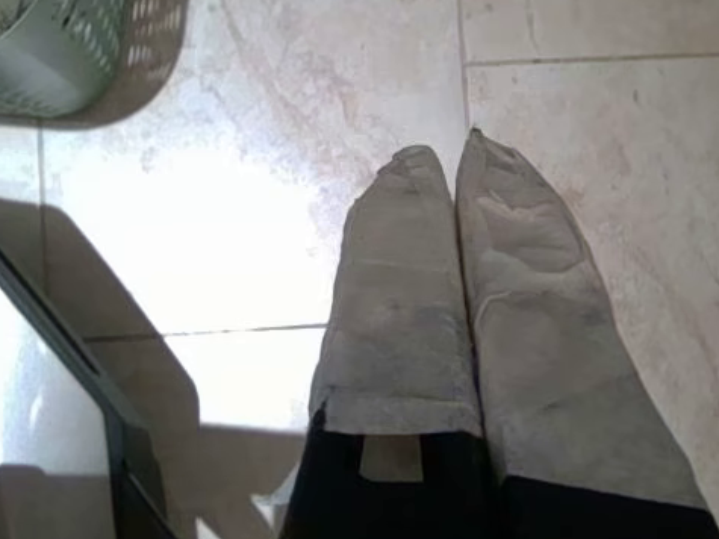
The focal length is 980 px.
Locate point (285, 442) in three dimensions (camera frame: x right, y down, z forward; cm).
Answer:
(-6.0, 13.6, 77.9)

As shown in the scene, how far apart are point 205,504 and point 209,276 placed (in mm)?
180

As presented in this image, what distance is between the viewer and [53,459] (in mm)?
515

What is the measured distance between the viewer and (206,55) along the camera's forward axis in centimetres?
77.1

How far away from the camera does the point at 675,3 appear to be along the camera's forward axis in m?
0.796

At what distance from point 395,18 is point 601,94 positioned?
7.18 inches

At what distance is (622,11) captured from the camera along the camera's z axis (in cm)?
79.3

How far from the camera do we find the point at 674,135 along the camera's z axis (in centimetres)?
79.5

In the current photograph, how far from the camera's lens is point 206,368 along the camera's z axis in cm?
77.0

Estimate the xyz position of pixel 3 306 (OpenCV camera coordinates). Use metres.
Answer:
(-0.189, 0.019, 0.513)

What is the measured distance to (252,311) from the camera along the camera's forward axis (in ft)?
2.535

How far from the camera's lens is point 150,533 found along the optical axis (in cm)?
53.8

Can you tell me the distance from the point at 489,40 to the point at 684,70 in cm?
16.8

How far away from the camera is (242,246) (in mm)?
772

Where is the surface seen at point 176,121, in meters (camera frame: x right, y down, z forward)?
(-0.148, -0.120, 0.769)

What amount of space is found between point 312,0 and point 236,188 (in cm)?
16.6
